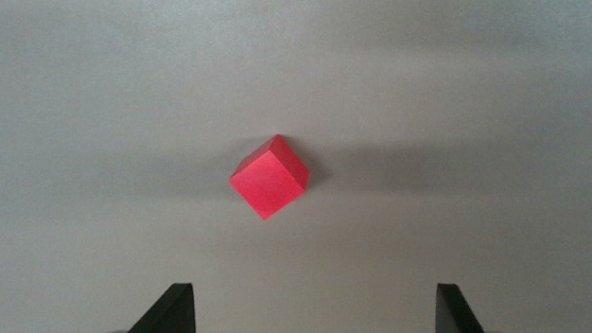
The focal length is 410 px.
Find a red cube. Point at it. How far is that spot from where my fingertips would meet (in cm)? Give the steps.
Where the fingertips would meet: pixel (315, 310), depth ≈ 16.4 cm
Red cube: pixel (272, 176), depth ≈ 23.7 cm
Ahead = object depth - fingertip depth = 23.7 - 16.4 = 7.3 cm
Right of the fingertips ≈ -3.0 cm
Down from the fingertips ≈ -5.0 cm
Straight-line distance = √(ahead² + right² + down²) = √(7.3² + (-3.0)² + (-5.0)²) = 9.3 cm
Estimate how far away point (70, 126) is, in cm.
27.0
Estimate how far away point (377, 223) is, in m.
0.287
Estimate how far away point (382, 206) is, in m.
0.283
